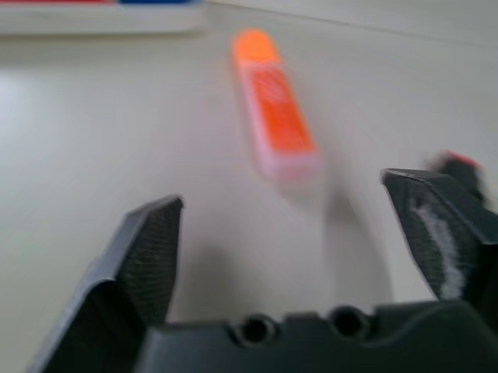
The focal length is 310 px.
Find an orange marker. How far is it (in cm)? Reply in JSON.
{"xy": [285, 149], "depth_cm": 13.0}
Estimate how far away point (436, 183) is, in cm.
7.6
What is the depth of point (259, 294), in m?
0.10
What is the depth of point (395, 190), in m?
0.09
